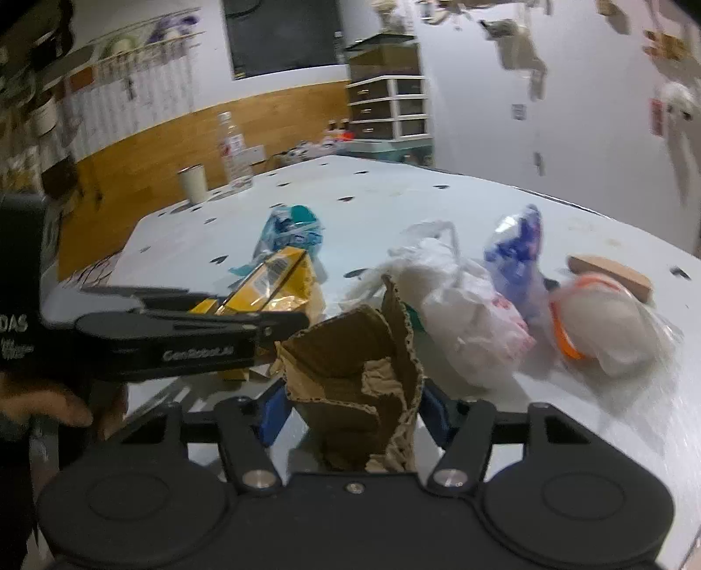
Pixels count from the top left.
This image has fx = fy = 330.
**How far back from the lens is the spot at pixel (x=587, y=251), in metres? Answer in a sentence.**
The distance between the lens and the spot at pixel (x=587, y=251) is 0.296 m.

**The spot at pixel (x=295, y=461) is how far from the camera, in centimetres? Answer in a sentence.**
The spot at pixel (x=295, y=461) sits 15.8 cm from the camera.

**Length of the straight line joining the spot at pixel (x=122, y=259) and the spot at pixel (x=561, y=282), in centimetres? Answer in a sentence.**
The actual distance between the spot at pixel (x=122, y=259) and the spot at pixel (x=561, y=282) is close to 73.3 cm.

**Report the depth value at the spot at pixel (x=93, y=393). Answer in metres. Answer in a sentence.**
Along the camera's viewing axis, the spot at pixel (x=93, y=393) is 0.124 m out.

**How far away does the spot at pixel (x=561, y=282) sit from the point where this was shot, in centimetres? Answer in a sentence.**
The estimated depth of the spot at pixel (x=561, y=282) from the camera is 25.7 cm.

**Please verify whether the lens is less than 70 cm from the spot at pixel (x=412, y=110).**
Nope

